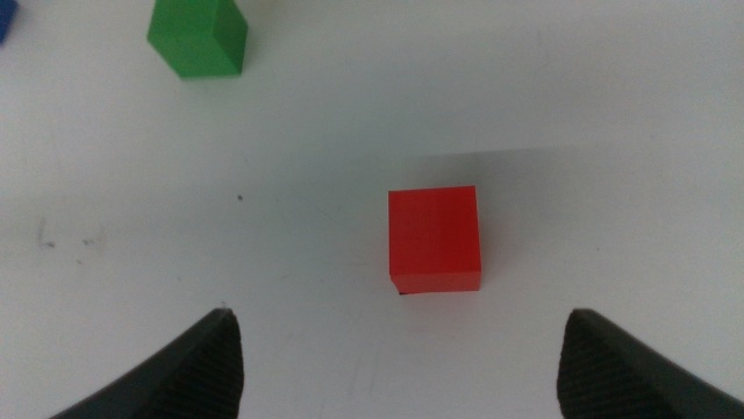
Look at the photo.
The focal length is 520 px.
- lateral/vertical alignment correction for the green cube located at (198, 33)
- 130 millimeters left, then 58 millimeters up.
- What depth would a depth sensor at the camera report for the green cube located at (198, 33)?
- About 371 millimeters.
